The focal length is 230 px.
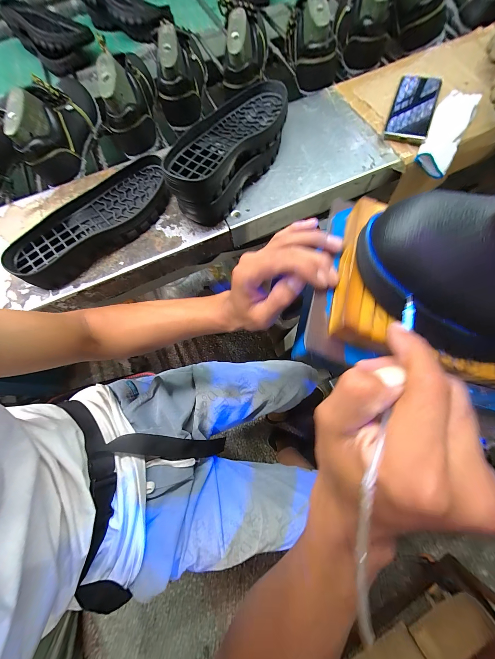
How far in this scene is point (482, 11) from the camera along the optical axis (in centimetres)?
50.3

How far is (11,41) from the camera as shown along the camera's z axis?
0.654 m

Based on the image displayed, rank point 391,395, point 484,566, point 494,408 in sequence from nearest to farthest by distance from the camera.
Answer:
point 391,395, point 494,408, point 484,566

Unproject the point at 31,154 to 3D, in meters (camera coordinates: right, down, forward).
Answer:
(-0.385, -0.312, 0.403)

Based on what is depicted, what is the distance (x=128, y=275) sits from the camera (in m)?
0.376

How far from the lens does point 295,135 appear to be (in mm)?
438

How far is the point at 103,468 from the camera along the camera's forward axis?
0.336m

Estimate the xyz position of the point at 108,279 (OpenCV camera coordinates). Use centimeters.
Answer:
(-22.7, -8.2, 37.0)

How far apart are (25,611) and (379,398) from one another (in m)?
0.378

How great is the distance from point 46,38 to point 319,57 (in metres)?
0.647

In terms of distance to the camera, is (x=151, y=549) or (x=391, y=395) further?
(x=151, y=549)

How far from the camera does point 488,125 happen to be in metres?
0.417

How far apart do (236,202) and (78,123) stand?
1.304ft

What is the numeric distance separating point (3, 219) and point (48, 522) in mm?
496

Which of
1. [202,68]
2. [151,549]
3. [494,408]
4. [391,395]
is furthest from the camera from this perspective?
[202,68]

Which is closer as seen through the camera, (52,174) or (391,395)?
(391,395)

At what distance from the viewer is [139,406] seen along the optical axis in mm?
409

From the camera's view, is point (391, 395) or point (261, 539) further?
point (261, 539)

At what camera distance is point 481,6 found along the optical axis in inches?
19.65

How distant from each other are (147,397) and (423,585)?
1.037 m

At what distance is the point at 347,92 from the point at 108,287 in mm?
610

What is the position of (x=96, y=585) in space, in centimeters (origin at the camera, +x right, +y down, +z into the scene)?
(-20.7, 35.1, 31.0)

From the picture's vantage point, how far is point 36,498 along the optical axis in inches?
10.49
